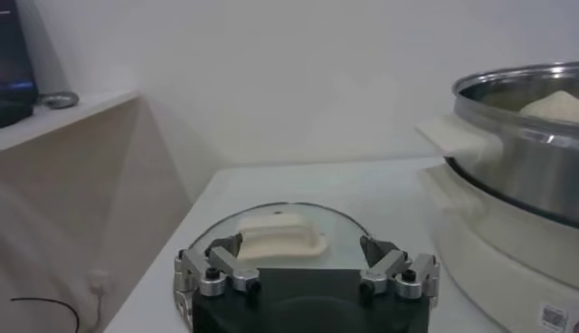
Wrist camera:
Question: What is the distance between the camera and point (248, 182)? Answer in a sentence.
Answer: Along the camera's viewing axis, point (248, 182) is 638 mm out.

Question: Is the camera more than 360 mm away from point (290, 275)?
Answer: No.

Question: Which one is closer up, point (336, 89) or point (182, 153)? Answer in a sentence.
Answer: Of the two, point (336, 89) and point (182, 153), the one nearest the camera is point (336, 89).

